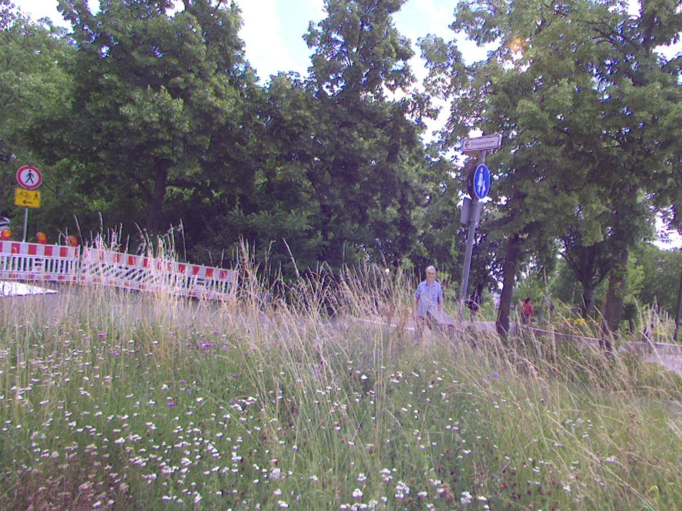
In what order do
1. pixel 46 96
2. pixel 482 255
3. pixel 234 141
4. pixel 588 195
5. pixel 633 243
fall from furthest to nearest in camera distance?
1. pixel 482 255
2. pixel 46 96
3. pixel 234 141
4. pixel 588 195
5. pixel 633 243

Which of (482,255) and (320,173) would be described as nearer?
(320,173)

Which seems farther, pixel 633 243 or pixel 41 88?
pixel 41 88

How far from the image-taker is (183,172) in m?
16.0

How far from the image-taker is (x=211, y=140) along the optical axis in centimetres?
1775

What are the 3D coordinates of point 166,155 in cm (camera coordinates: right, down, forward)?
(-484, -267, 1588)

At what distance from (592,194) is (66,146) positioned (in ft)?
49.5

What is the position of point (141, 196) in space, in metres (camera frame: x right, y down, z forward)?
(-8.27, -2.36, 23.83)

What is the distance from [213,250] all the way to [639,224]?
39.7 feet

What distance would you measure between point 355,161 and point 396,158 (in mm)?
1717

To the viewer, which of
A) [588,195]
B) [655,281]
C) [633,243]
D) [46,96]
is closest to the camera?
[633,243]

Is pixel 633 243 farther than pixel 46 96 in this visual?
No

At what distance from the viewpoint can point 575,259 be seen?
91.6ft

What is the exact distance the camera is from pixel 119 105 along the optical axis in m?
16.7

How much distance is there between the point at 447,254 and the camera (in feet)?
133

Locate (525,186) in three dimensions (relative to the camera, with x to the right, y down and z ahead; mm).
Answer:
(3689, -1322, 10592)

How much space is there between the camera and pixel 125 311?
4.74 metres

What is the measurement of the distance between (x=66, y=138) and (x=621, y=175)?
48.9ft

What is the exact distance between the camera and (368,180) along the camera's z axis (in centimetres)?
2199

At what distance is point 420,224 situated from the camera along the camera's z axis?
54.8 feet

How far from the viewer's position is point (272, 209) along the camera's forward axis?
707 inches

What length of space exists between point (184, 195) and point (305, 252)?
719cm

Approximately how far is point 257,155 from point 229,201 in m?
4.38
